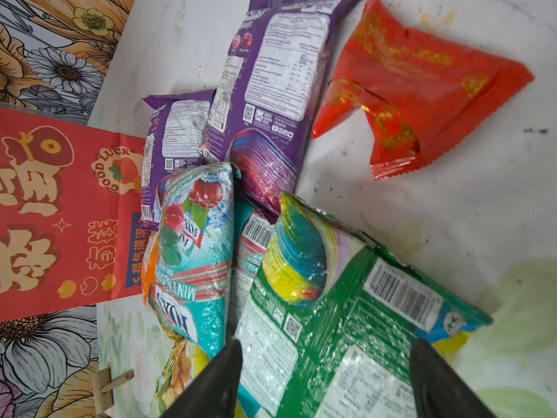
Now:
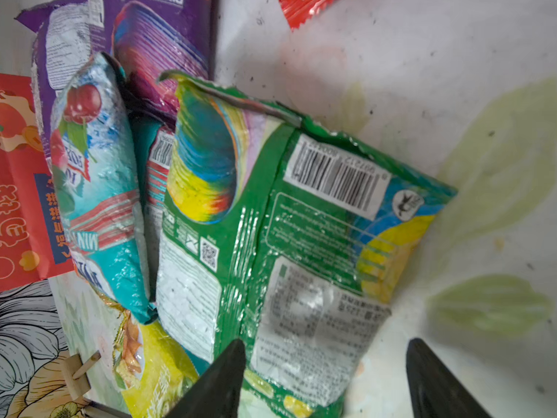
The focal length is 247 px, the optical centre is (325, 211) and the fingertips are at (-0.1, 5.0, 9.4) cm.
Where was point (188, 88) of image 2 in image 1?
[293, 202]
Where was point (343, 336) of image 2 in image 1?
[395, 416]
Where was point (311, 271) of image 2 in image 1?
[377, 361]
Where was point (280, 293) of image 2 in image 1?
[349, 372]
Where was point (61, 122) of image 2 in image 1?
[185, 200]
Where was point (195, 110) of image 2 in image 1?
[297, 220]
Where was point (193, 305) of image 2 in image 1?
[269, 363]
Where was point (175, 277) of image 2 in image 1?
[256, 336]
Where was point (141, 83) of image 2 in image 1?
[247, 179]
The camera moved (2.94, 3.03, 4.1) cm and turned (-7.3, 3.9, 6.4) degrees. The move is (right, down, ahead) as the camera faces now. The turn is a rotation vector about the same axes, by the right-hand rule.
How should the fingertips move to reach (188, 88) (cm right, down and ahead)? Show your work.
Same point in image 1: (293, 202)
Lens distortion: small
Corrected for the turn = (293, 202) rotated by (7.3, -3.9, -6.4) degrees = (273, 175)
Shift in y = 175 - 88 = 87 px
Pixels from centre = 175 - 211 = -36 px
Depth = (focal length * move down - pixels from centre * move ahead) / shift = (247 * 3.03 - (-36) * 4.1) / 87 = (748.41 - (-147.6)) / 87 = 896.01 / 87 = 10.3 cm
Right of the camera ~ -5.7 cm
Down from the camera ~ -4.8 cm
Offset = (right, down, depth) - fingertips = (-5.7, -4.8, 10.3) - (-0.1, 5.0, 9.4) = (-5.6, -9.8, 0.9) cm
Would closing now pinch that exact spot? no
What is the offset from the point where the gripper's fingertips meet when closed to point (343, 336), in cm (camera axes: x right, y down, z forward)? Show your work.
Same point in image 1: (395, 416)
Lens distortion: small
Corrected for the turn = (395, 416) rotated by (7.3, -3.9, -6.4) degrees = (390, 358)
Shift in x = 390 - 343 = 47 px
Pixels from centre = 390 - 325 = 65 px
Depth = (focal length * move right - pixels from centre * move ahead) / shift = (247 * 2.94 - 65 * 4.1) / 47 = (726.18 - 266.5) / 47 = 459.68 / 47 = 9.8 cm
Right of the camera ~ 0.7 cm
Down from the camera ~ 4.6 cm
Offset = (right, down, depth) - fingertips = (0.7, 4.6, 9.8) - (-0.1, 5.0, 9.4) = (0.8, -0.4, 0.4) cm
Would closing now pinch that exact spot? maybe
